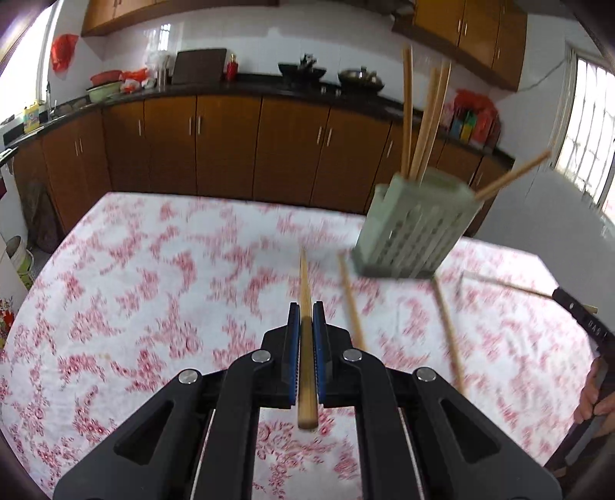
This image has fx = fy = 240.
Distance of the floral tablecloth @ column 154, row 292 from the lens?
0.218 meters
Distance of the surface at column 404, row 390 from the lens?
0.067 meters
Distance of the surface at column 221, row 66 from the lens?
1.250 meters
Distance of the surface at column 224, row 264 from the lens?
0.272 meters
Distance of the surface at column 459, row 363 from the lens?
0.211 meters
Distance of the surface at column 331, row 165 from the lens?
1.352 meters
